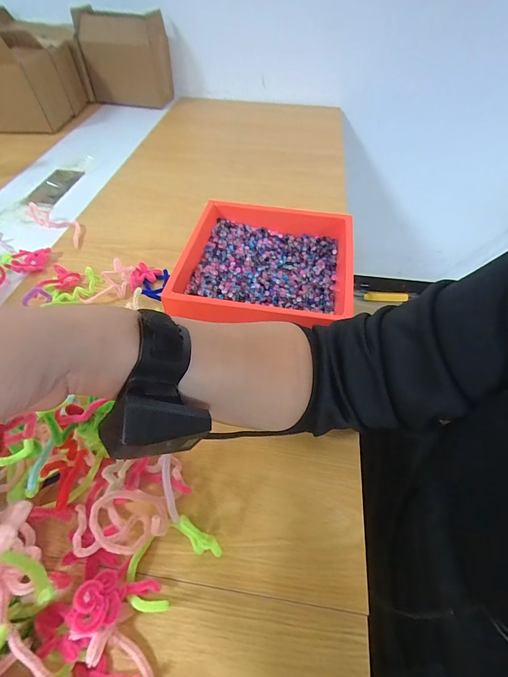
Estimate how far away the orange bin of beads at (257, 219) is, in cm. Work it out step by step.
Opposite edges: (162, 290), (353, 304)
Actual size ≈ 28.0 cm
Size in the image = √((353 - 162)² + (304 - 290)²) = 192 px
Focal length ≈ 330 px
Depth = focal length · actual size / size in the image = 330 · 28.0 / 192 = 48.1 cm
